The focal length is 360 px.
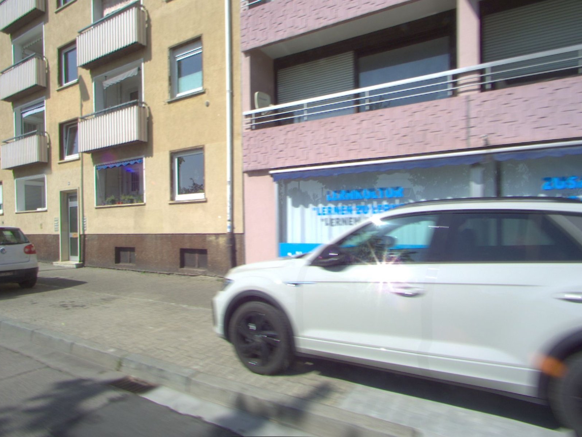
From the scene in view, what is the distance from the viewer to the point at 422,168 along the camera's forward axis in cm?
713

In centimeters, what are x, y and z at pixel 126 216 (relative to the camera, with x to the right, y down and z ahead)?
(-517, -6, 1091)

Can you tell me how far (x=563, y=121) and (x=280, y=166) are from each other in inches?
198

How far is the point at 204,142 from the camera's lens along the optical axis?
30.7 feet

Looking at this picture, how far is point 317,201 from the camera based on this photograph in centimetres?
817

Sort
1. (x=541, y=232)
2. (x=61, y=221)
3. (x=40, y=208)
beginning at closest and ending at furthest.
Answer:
(x=541, y=232)
(x=61, y=221)
(x=40, y=208)

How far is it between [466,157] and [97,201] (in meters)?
11.0

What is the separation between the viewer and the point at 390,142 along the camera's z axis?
280 inches

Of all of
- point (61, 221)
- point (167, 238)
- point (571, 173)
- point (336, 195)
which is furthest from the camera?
point (61, 221)

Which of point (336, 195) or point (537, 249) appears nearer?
point (537, 249)

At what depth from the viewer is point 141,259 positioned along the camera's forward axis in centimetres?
1056

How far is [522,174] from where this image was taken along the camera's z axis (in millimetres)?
6505

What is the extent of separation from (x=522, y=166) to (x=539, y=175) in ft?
0.94

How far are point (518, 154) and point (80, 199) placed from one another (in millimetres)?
12651

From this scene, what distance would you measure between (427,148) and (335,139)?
71.2 inches

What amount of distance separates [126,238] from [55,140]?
17.9 feet

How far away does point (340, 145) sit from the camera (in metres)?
7.57

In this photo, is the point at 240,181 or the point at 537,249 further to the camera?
the point at 240,181

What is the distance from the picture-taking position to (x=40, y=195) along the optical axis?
15.5 m

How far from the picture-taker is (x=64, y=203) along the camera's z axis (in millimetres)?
12779

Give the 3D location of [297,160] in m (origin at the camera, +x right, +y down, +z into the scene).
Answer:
(0.14, -1.25, 8.00)

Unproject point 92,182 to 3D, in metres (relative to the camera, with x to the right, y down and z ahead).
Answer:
(-6.78, -1.18, 11.80)

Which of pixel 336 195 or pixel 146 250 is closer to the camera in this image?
pixel 336 195
